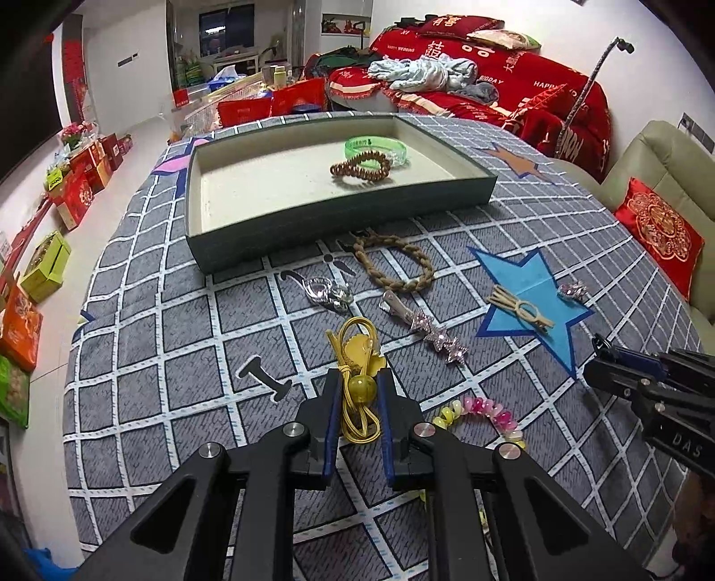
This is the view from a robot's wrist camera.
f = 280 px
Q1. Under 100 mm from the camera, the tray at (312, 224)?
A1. No.

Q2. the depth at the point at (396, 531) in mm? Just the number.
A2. 96

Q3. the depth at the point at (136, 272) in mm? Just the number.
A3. 173

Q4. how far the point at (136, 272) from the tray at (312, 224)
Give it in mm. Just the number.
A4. 158

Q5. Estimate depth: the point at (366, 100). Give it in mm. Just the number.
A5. 1550

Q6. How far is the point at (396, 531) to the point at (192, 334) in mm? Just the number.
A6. 158

